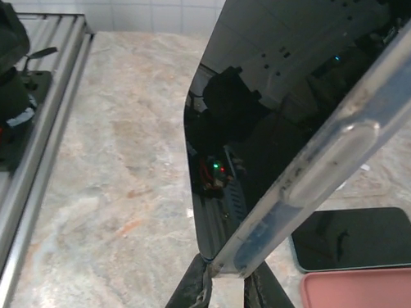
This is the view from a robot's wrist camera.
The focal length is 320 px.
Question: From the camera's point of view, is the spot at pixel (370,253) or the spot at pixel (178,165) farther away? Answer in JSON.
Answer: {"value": "spot at pixel (178,165)"}

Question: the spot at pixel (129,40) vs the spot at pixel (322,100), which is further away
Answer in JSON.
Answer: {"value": "spot at pixel (129,40)"}

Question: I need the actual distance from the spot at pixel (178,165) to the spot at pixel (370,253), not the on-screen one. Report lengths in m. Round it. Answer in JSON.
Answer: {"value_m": 0.24}

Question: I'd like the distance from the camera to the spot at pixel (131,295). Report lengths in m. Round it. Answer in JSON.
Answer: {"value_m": 0.30}

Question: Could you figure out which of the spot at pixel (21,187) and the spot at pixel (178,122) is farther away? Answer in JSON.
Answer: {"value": "spot at pixel (178,122)"}

